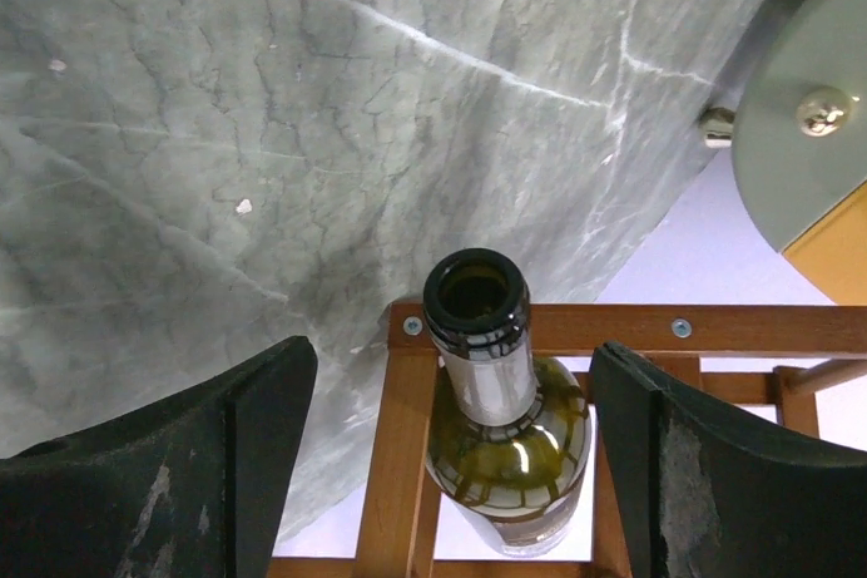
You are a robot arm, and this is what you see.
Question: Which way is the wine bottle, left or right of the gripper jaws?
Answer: Right

